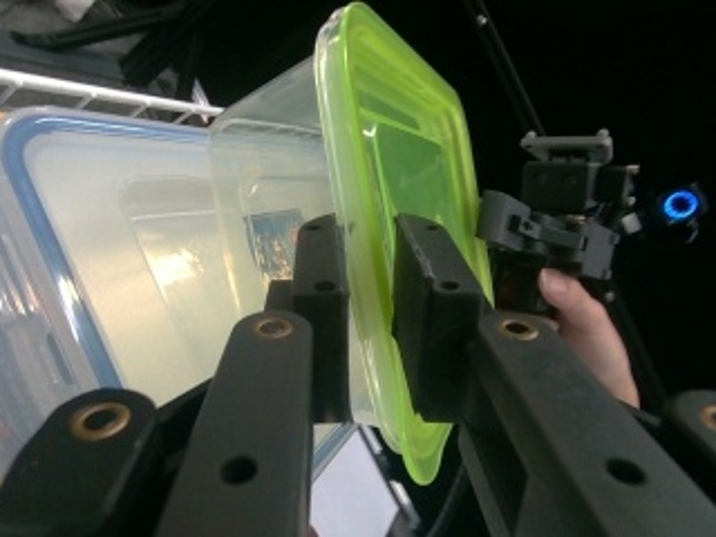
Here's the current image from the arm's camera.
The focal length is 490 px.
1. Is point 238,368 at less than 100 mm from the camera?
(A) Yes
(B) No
A
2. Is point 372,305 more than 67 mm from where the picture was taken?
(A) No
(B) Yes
B
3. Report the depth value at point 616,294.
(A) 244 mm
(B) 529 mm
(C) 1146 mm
C
